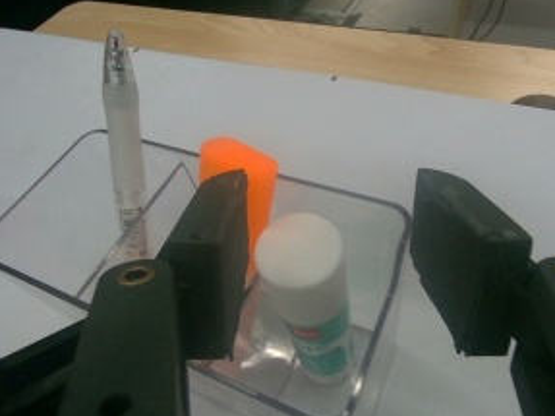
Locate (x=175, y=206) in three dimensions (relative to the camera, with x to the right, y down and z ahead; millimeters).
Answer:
(-38, -1, 159)

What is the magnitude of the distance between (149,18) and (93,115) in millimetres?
189

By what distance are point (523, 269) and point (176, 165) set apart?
0.115m

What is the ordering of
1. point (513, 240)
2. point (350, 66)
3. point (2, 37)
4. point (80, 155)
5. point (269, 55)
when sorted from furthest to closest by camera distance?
point (2, 37) → point (269, 55) → point (350, 66) → point (80, 155) → point (513, 240)

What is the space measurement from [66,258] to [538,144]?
10.32 inches

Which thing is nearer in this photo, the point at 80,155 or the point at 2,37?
the point at 80,155

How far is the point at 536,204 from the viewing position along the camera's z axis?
8.87 inches

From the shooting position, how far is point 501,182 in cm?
23.8

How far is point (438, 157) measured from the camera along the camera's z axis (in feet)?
0.848

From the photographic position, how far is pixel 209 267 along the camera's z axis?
7.7 cm

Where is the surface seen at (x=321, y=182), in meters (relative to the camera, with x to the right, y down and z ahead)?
(0.028, -0.016, 0.263)

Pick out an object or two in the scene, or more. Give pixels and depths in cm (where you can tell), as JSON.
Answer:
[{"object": "glue stick", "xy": [308, 295]}, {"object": "translucent white pen", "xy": [124, 128], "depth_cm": 14.6}, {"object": "orange marker", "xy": [260, 184], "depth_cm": 12.4}, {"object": "clear plastic organiser", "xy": [376, 360]}]

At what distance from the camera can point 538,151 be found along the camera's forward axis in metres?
0.246

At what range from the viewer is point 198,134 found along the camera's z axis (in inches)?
12.32

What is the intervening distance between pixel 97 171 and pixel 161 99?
195 millimetres

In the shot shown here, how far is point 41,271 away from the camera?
0.154 m

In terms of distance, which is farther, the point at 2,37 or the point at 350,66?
the point at 2,37

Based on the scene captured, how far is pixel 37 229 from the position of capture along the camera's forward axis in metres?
0.152
